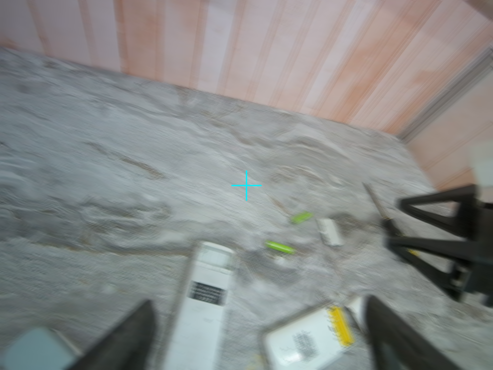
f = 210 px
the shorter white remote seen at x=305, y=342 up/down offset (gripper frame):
Down 186 millimeters.
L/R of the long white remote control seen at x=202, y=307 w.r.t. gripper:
Left.
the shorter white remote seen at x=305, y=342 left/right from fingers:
Right 61 millimeters.
